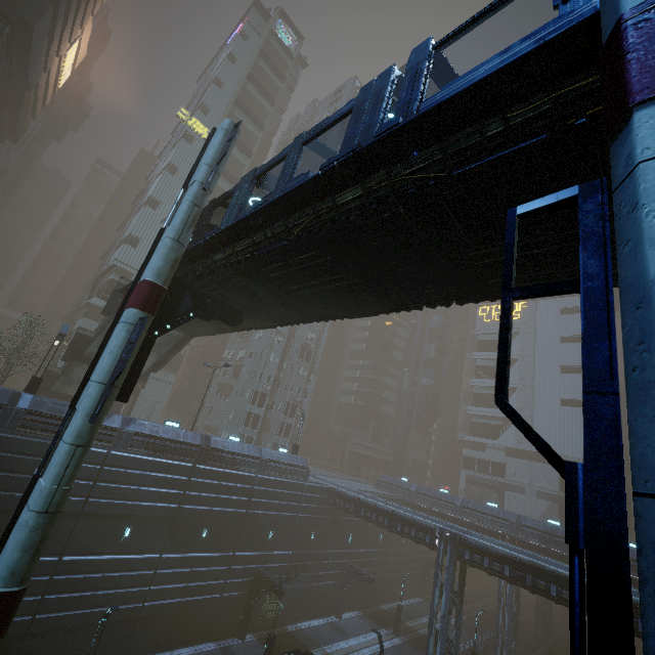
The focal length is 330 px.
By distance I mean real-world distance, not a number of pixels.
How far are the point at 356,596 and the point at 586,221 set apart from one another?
151ft

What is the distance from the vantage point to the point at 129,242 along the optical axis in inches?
1604

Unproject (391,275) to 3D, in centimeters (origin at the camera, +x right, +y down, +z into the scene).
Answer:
(175, -141, 896)

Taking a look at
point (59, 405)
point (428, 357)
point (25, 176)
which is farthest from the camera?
point (25, 176)

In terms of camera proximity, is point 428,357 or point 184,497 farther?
point 428,357

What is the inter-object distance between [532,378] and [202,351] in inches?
2431

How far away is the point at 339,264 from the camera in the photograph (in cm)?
909

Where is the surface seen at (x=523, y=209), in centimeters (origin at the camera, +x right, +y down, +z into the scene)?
(176, -106, 294)

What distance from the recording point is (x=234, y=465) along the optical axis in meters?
27.9

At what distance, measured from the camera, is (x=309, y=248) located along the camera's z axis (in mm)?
8680

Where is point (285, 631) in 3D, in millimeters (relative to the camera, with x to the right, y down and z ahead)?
(-3731, 26743, 28766)

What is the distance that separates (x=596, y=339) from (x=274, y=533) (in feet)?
111

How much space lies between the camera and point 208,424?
48.9m

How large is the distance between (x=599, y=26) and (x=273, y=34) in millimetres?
70781

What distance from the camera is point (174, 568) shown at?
23.6 m

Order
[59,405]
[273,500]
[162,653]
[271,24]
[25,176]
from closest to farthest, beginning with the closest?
[59,405] < [162,653] < [273,500] < [271,24] < [25,176]

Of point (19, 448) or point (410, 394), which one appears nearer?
point (19, 448)

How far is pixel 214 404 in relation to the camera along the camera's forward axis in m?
51.9

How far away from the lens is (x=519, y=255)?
697 cm

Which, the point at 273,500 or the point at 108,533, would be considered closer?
the point at 108,533

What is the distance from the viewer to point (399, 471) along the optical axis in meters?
65.0

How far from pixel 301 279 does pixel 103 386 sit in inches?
272

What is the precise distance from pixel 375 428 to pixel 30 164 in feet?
321
